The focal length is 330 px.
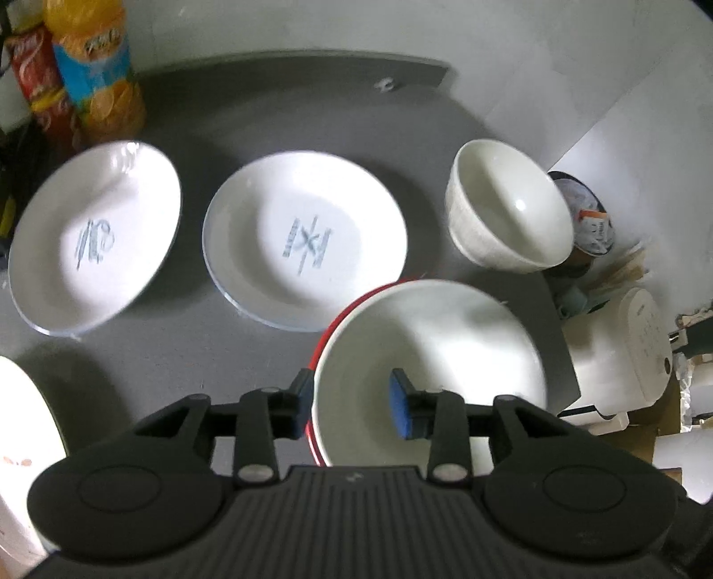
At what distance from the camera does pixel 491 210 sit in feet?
1.195

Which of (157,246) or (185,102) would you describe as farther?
(185,102)

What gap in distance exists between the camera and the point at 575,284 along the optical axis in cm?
66.9

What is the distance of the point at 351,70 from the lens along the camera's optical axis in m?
0.378

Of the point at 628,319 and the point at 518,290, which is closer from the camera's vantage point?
the point at 518,290

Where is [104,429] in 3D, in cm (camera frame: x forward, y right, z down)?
(20.3, -20.5, 11.0)

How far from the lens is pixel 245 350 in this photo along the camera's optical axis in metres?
0.255

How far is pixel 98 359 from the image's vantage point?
0.721ft

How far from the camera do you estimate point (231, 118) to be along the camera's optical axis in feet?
1.088

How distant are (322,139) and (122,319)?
279 millimetres

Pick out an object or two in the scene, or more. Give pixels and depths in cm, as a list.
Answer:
- grey counter (178,351): 24.2 cm
- deep white bowl (507,214): 35.7 cm

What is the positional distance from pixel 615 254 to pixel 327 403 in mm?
822

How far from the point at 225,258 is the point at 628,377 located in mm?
564

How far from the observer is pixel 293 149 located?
33.4cm

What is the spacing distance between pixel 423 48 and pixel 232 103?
10.96 inches

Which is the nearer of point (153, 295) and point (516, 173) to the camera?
point (153, 295)

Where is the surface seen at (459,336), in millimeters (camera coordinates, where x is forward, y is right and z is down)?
(224, 75, 28)

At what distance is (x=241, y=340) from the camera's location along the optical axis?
25.7 cm
